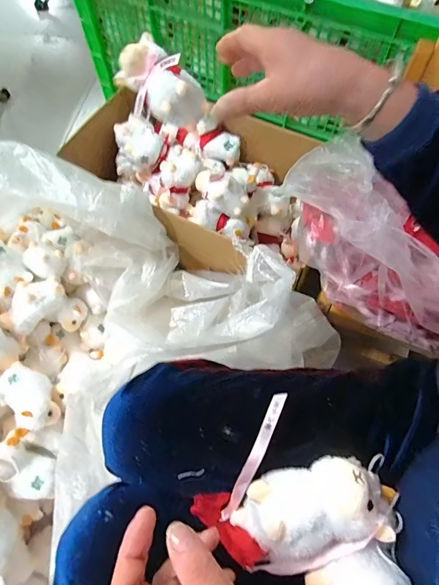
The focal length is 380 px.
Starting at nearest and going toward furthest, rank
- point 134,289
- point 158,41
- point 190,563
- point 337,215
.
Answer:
point 190,563, point 337,215, point 134,289, point 158,41

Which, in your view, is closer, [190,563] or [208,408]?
[190,563]

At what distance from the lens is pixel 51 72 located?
1211 mm

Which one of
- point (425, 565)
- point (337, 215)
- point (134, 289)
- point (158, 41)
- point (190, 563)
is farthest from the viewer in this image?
point (158, 41)

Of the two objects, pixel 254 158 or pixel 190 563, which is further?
pixel 254 158

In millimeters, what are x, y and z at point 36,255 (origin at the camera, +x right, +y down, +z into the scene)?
(-346, -69, 718)

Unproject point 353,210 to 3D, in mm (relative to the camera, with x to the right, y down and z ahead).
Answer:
(194, -120, 552)

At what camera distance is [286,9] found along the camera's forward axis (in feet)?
1.930

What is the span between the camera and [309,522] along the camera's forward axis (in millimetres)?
289

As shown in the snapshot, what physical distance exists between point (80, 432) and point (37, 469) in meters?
0.213

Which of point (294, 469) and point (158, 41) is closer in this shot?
point (294, 469)

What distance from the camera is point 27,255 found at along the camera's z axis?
0.712 metres

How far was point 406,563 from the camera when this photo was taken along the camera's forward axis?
0.998ft

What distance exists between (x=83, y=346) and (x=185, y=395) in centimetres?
46.2

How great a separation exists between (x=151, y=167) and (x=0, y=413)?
54.6cm

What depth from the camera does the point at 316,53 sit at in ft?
1.018

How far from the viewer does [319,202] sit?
59.5cm

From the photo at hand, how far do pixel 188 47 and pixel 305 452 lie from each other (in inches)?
29.46

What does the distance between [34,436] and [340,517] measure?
0.500m

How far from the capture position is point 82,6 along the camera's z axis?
2.540 feet

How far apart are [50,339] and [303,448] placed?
0.563 metres

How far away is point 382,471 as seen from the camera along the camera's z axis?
0.344 meters

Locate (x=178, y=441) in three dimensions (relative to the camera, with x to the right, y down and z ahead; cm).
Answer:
(-3.6, 13.2, 33.5)
